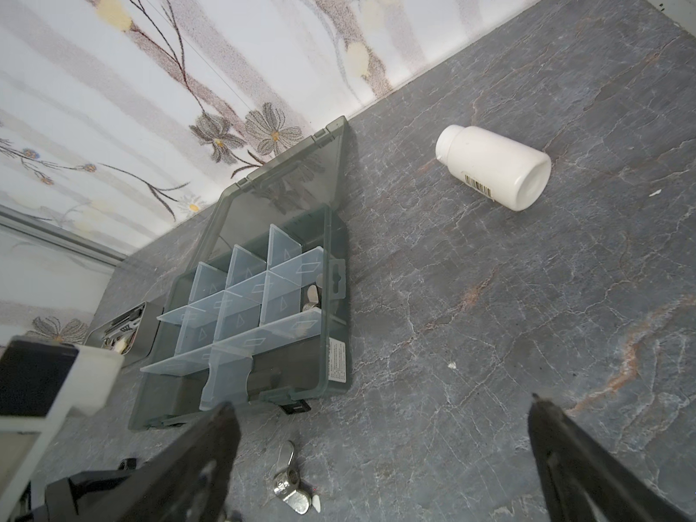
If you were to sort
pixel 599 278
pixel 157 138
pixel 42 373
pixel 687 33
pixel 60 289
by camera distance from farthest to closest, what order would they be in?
pixel 60 289 → pixel 157 138 → pixel 687 33 → pixel 599 278 → pixel 42 373

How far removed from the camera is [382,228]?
34.7 centimetres

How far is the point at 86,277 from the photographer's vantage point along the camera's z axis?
0.79 meters

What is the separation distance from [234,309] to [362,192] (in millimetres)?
215

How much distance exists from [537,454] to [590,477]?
0.04 meters

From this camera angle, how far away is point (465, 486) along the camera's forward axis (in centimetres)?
20.4

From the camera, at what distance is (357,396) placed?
281 mm

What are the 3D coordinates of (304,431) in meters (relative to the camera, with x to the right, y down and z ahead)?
(-0.041, 0.157, 0.301)

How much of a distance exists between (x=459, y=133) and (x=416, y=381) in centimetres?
22.0

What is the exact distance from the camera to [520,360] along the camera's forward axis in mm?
212

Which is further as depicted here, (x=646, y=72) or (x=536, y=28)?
(x=536, y=28)

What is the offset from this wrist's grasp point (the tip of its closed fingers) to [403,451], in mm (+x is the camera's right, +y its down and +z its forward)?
(35, 95, 142)

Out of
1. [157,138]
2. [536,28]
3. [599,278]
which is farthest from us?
[157,138]

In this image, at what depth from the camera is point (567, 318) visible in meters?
0.20

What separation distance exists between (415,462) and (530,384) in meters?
0.10

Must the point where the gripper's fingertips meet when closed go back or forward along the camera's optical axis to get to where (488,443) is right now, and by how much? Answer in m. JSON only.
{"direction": "forward", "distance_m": 0.109}

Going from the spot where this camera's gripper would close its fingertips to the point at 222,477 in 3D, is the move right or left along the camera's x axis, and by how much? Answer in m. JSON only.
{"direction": "left", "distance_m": 0.049}

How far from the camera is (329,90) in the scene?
0.50 m

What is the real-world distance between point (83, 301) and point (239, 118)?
1.928ft

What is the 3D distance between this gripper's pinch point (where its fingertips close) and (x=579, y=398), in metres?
0.17

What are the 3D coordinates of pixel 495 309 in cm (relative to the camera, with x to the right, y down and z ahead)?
(12.5, 3.8, 23.7)

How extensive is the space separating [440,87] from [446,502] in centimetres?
42.9

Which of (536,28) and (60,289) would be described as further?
(60,289)

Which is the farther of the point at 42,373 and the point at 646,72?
the point at 646,72

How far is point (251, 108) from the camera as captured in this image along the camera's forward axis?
53.5 cm

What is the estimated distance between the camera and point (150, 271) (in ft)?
2.27

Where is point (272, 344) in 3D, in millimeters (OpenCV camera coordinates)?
(-84, 90, 354)
